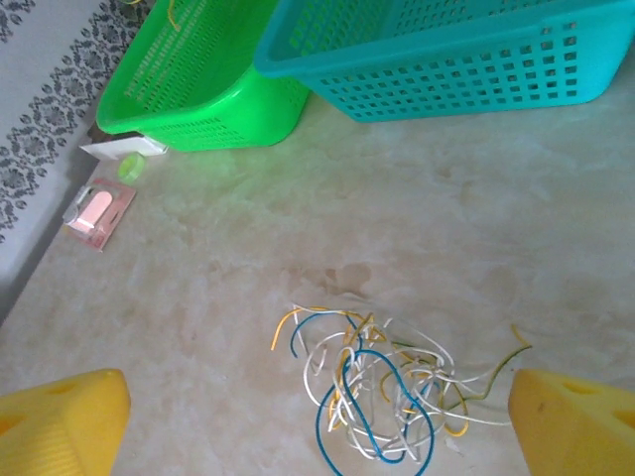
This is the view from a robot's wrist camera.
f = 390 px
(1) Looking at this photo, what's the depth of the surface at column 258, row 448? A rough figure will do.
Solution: 0.27 m
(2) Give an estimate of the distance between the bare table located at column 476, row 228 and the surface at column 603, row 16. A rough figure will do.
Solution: 0.13 m
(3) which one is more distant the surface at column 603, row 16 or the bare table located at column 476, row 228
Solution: the bare table located at column 476, row 228
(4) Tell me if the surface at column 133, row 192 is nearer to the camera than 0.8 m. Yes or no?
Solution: yes
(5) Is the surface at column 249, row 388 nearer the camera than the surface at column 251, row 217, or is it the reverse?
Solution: the surface at column 249, row 388
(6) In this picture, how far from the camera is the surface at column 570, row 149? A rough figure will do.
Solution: 0.26 m
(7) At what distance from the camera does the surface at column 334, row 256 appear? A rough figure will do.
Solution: 0.31 m
